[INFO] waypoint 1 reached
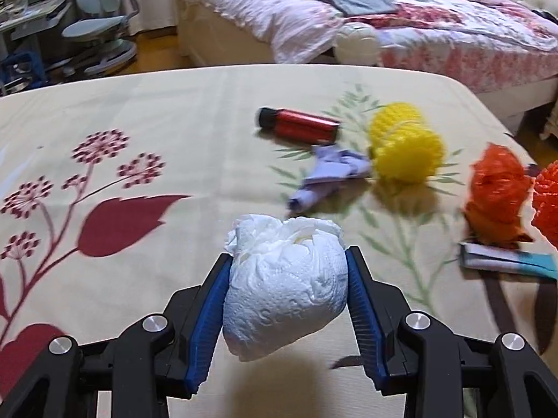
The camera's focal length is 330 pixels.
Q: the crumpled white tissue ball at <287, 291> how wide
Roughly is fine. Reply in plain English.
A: 38 mm or so.
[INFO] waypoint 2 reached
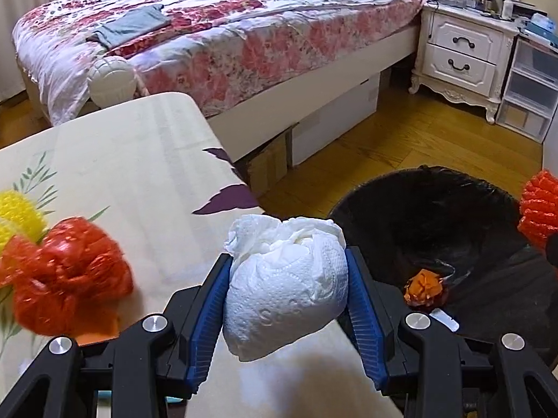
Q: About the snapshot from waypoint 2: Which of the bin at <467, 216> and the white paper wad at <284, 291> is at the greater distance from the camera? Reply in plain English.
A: The farther one is the bin.
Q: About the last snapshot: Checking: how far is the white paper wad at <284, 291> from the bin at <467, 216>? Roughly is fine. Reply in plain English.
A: roughly 349 mm
